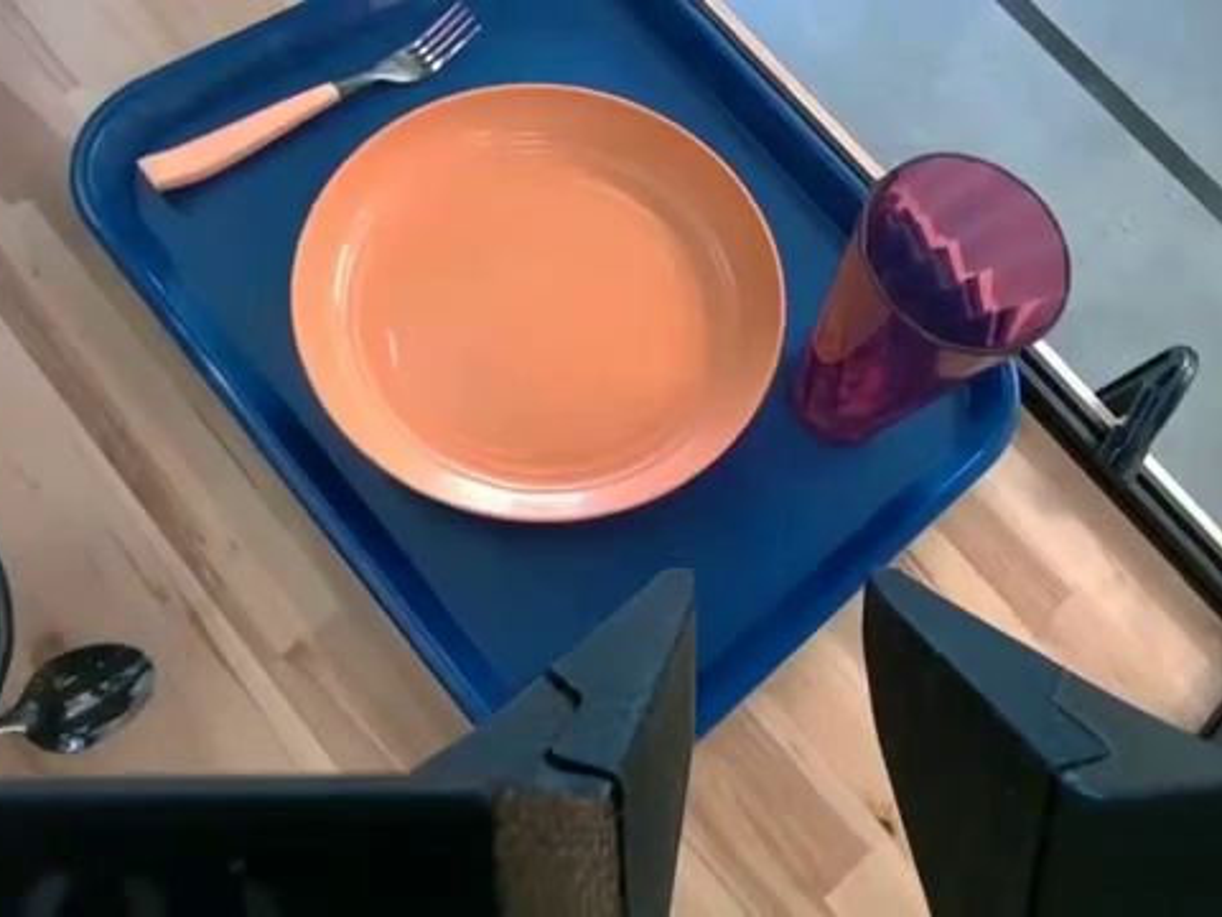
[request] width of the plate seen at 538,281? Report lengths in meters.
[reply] About 0.247 meters across.
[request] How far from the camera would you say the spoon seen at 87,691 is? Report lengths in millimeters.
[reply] Estimated at 343 millimeters.
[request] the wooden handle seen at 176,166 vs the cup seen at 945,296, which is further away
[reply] It's the wooden handle.
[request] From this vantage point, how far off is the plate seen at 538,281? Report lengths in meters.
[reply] Maybe 0.457 meters.
